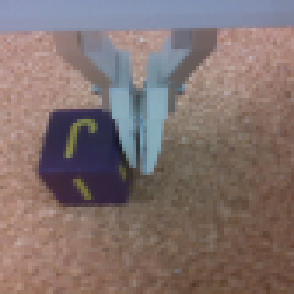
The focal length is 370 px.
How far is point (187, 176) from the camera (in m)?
0.193
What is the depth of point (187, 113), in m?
0.216
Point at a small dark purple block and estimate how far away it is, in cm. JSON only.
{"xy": [82, 162], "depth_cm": 16.3}
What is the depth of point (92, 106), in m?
0.230
